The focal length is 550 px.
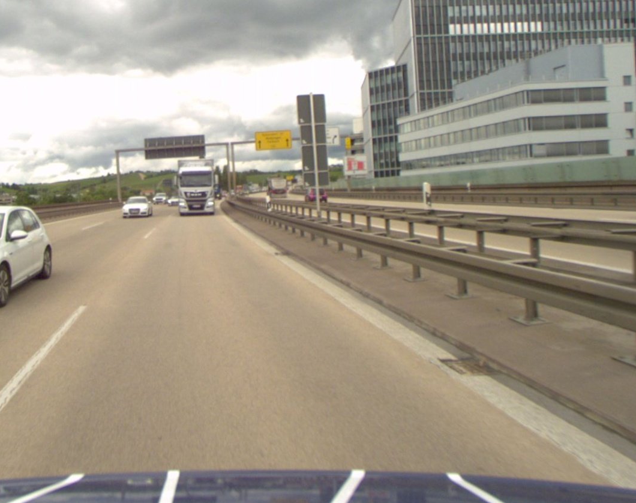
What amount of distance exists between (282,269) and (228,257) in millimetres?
2420

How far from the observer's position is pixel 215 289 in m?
9.26

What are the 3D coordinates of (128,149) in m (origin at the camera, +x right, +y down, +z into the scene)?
(-25.01, -13.12, 66.94)

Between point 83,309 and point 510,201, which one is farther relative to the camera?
point 510,201

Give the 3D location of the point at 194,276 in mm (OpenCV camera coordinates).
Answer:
(-2556, 518, 10742)

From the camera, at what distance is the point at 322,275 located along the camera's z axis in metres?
10.4

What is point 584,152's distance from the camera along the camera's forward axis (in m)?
86.0

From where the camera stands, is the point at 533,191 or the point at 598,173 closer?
the point at 598,173

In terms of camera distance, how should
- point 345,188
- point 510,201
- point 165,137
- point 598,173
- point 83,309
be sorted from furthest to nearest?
point 345,188
point 165,137
point 510,201
point 598,173
point 83,309

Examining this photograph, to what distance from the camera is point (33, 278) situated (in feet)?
27.8

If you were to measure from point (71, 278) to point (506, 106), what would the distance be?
3328 inches

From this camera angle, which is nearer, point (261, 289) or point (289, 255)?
point (261, 289)

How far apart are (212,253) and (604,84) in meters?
85.4

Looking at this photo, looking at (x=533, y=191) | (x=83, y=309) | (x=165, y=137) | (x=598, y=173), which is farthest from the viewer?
(x=165, y=137)

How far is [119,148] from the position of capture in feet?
219

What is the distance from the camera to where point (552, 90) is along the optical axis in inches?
3287

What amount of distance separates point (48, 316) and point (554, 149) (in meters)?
85.8

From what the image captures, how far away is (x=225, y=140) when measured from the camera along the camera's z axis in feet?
226

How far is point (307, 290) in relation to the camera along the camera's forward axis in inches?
362

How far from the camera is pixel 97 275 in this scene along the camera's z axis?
1074 cm

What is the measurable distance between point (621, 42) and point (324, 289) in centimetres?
9139

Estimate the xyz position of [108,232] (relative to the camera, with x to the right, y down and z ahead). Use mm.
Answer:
(-9179, -732, 22319)

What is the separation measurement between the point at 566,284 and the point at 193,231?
636 inches
